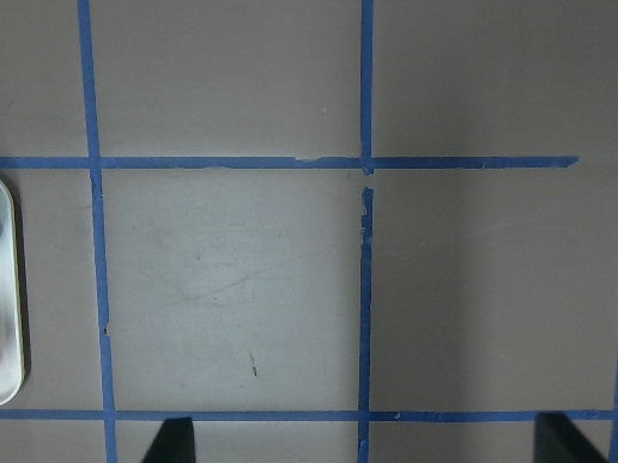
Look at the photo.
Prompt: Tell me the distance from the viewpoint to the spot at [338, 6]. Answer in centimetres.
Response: I'd estimate 46.9 cm.

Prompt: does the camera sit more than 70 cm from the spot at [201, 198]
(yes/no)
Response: No.

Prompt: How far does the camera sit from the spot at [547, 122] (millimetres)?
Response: Approximately 482 mm.

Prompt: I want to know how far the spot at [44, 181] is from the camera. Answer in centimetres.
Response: Somewhere near 49.7 cm.

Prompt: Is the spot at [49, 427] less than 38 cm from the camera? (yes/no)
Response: No.

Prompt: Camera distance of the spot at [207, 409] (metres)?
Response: About 0.530 m.

